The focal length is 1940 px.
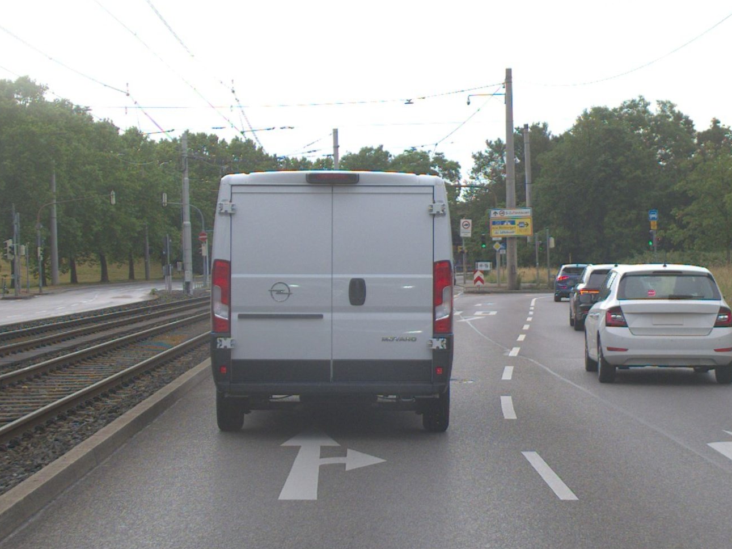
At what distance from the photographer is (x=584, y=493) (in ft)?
41.4

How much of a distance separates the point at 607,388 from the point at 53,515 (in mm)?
12394

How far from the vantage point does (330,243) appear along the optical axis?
15.4m

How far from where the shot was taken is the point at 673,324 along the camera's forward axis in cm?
2253

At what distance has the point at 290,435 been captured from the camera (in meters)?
16.1

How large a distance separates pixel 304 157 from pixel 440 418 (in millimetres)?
2497

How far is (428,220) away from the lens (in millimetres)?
15435

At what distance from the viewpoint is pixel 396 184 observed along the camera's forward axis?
15.5 m

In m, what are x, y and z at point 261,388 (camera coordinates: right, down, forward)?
(-0.82, 0.89, 15.39)

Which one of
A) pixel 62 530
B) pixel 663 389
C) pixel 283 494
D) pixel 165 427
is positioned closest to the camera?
pixel 62 530

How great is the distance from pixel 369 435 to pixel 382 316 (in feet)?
4.27

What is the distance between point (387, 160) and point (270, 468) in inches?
104

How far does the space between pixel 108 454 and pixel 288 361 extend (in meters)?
1.99

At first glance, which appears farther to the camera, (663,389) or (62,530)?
(663,389)

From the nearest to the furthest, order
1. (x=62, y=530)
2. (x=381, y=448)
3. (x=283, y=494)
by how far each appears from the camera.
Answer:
(x=62, y=530), (x=283, y=494), (x=381, y=448)

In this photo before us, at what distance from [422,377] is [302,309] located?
1.09 m

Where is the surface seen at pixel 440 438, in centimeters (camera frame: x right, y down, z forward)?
(63, 136, 1621)

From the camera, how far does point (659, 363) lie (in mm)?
22630

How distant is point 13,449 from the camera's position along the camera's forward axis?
15.6m

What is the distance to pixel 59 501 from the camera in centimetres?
1175

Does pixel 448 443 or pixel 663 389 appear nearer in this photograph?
pixel 448 443

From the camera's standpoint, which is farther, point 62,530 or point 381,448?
point 381,448

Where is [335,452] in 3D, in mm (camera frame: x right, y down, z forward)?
(-232, 1372, 15098)
